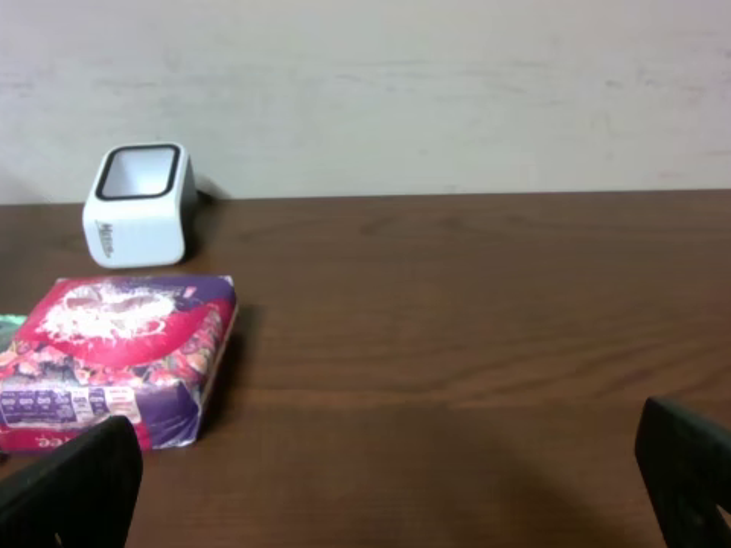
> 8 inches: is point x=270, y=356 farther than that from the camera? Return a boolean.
true
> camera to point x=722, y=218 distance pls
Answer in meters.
0.538 meters
